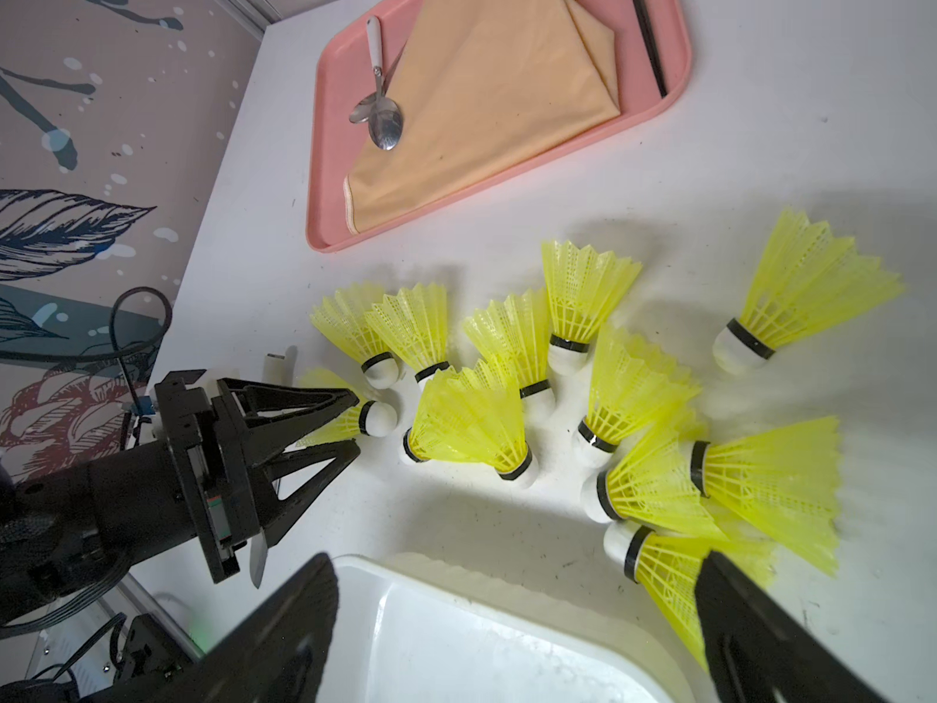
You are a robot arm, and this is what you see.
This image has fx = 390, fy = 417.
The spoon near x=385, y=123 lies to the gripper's left.
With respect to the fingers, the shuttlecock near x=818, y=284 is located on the right.
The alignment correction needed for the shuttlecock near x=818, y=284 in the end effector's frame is 6 in to the right and 1 in up.
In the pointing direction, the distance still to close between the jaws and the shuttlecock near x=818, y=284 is 5 in.
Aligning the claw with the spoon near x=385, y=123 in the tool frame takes 5 in to the left and 4 in up.
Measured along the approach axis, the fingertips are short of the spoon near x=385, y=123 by 14 in.
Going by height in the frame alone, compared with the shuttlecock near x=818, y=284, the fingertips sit lower.
